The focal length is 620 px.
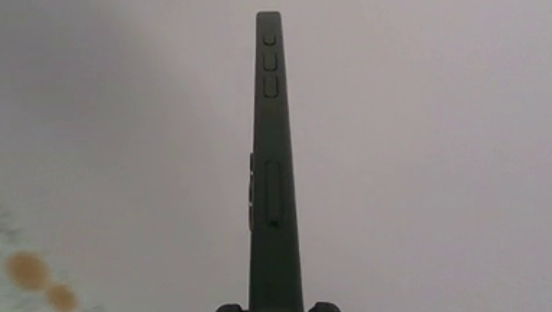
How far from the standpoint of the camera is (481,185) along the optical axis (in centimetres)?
46.4

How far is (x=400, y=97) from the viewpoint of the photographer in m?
0.455

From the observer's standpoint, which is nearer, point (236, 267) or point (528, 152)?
point (528, 152)

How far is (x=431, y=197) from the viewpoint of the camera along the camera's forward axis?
0.478 meters

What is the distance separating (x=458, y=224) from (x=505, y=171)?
2.19 inches

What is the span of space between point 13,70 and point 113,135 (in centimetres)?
10.6

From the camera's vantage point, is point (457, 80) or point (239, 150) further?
point (239, 150)

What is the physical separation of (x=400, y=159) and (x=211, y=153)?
15.4cm

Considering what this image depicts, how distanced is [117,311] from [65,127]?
0.187 m

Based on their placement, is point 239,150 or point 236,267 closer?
point 239,150

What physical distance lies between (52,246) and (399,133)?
1.141ft

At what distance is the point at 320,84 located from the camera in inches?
18.40

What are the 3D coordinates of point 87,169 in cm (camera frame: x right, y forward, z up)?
(-16.8, 55.3, -1.2)

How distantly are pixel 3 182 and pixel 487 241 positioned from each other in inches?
17.07

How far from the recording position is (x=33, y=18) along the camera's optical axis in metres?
0.512

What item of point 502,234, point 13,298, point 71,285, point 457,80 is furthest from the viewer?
point 71,285

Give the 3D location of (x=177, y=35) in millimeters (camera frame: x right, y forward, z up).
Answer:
(-78, 484, 95)

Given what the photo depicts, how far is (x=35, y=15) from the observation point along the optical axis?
511 mm

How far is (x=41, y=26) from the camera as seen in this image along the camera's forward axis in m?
0.513

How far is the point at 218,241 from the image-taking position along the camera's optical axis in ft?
1.784

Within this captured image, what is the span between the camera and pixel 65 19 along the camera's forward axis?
505 millimetres

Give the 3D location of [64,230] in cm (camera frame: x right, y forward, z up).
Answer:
(-19.9, 58.5, -6.9)

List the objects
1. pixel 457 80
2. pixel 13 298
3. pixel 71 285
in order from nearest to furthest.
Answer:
pixel 457 80 → pixel 13 298 → pixel 71 285
